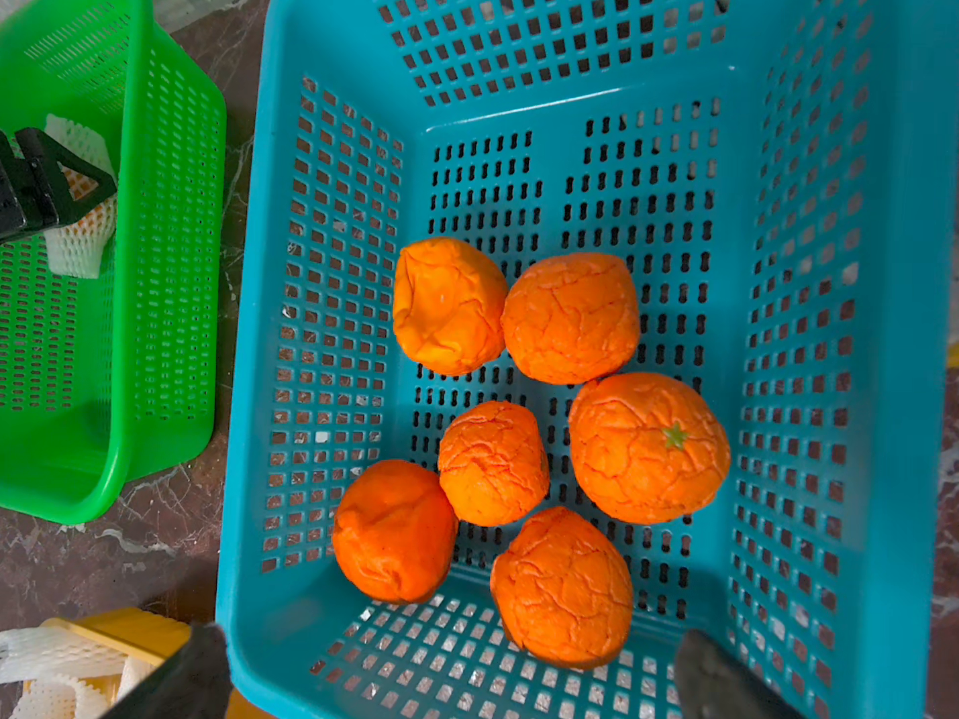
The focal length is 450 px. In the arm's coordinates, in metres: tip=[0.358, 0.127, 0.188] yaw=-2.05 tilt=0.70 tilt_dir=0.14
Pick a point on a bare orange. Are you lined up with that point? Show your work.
Bare orange: at (494, 479)
Where the gripper would land if lowered vertically: (573, 528)
Error right in the picture ≈ -0.033 m
Error up in the picture ≈ 0.021 m
Picture right, in the arm's axes = (cos(yaw), sin(yaw)) = (cos(-2.05), sin(-2.05)) = (-0.461, -0.887)
Picture up, in the arm's axes = (-sin(yaw), cos(yaw)) = (0.887, -0.461)
Move = error right * picture right + error up * picture up = -0.033 * (-0.461, -0.887) + 0.021 * (0.887, -0.461) = (0.034, 0.020) m
Goal = tip + move = (0.358, 0.127) + (0.034, 0.020) = (0.392, 0.147) m
Length of the move = sqrt(0.034^2 + 0.020^2) = 0.039 m
Lined up (within 0.02 m)? 0.039 >= 0.02, so no
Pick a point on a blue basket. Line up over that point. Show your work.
Blue basket: at (714, 130)
Where the gripper would land if lowered vertically: (573, 528)
Error right in the picture ≈ 0.068 m
Error up in the picture ≈ 0.188 m
Picture right, in the arm's axes = (cos(yaw), sin(yaw)) = (cos(-2.05), sin(-2.05)) = (-0.461, -0.887)
Picture up, in the arm's axes = (-sin(yaw), cos(yaw)) = (0.887, -0.461)
Move = error right * picture right + error up * picture up = 0.068 * (-0.461, -0.887) + 0.188 * (0.887, -0.461) = (0.135, -0.147) m
Goal = tip + move = (0.358, 0.127) + (0.135, -0.147) = (0.493, -0.020) m
Length of the move = sqrt(0.135^2 + (-0.147)^2) = 0.200 m
Lined up already (within 0.02 m)? 0.200 >= 0.02, so no
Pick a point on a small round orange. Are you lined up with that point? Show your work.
Small round orange: at (396, 522)
Where the gripper would land if lowered vertically: (573, 528)
Error right in the picture ≈ -0.084 m
Error up in the picture ≈ -0.001 m
Picture right, in the arm's axes = (cos(yaw), sin(yaw)) = (cos(-2.05), sin(-2.05)) = (-0.461, -0.887)
Picture up, in the arm's axes = (-sin(yaw), cos(yaw)) = (0.887, -0.461)
Move = error right * picture right + error up * picture up = -0.084 * (-0.461, -0.887) + (-0.001) * (0.887, -0.461) = (0.038, 0.075) m
Goal = tip + move = (0.358, 0.127) + (0.038, 0.075) = (0.396, 0.202) m
Length of the move = sqrt(0.038^2 + 0.075^2) = 0.084 m
Lined up (within 0.02 m)? 0.084 >= 0.02, so no
